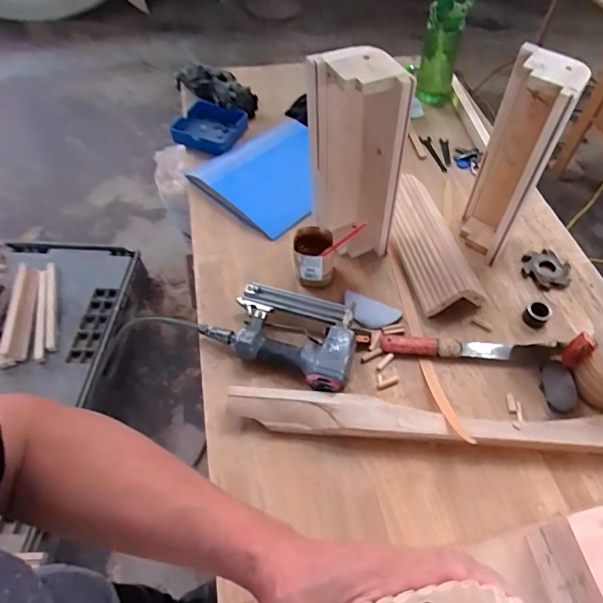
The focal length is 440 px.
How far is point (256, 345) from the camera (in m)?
0.74
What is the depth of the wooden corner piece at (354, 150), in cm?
78.8
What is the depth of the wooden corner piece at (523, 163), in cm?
81.3
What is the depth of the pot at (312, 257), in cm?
84.7
